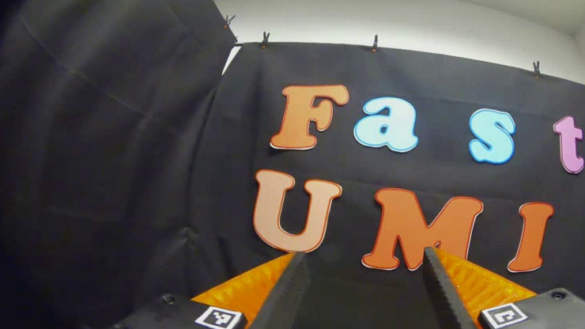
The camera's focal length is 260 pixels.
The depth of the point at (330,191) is 31 in.
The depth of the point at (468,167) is 26 in.
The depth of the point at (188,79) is 35 in.
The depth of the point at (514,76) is 26 in.
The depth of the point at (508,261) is 20 in.
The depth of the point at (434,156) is 28 in.
